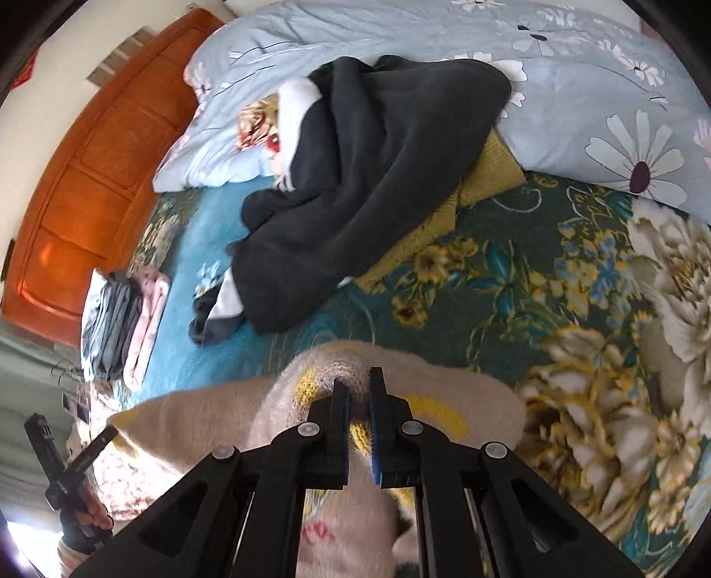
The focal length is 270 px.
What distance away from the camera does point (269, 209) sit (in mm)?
356

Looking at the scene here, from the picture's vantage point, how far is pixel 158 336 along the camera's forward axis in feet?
1.78

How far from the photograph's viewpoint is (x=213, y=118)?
24.45 inches

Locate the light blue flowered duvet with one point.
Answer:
(578,89)

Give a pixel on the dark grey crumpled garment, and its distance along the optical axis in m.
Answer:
[378, 178], 0.261 m

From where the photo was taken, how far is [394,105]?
245mm

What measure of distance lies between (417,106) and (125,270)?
4.043 ft

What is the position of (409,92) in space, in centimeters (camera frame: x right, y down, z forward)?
(6.2, -24.5, 23.7)

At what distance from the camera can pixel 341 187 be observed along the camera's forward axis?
0.951 feet

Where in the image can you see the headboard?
(89, 178)

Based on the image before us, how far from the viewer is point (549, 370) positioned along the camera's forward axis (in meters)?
0.19

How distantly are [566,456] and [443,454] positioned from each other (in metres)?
0.20

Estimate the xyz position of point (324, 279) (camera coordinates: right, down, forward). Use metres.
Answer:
(-0.032, -0.028, 0.281)

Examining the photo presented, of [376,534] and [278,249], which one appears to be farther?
[278,249]

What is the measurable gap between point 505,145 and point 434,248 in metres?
0.15

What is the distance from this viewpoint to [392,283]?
0.29m

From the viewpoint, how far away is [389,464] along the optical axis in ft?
0.22

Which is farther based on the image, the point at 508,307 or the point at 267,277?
the point at 267,277

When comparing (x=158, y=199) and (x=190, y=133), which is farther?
(x=158, y=199)

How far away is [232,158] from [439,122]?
0.47 metres
